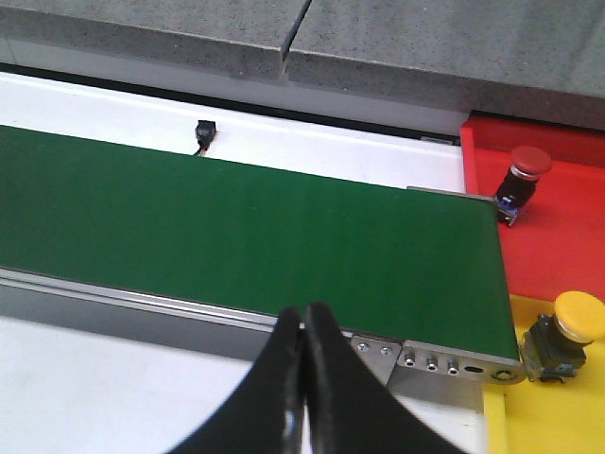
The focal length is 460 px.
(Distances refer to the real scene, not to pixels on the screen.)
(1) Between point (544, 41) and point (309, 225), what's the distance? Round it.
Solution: 0.41 m.
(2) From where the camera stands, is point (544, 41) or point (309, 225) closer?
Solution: Point (309, 225).
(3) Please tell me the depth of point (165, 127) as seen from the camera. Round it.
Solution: 0.56 m.
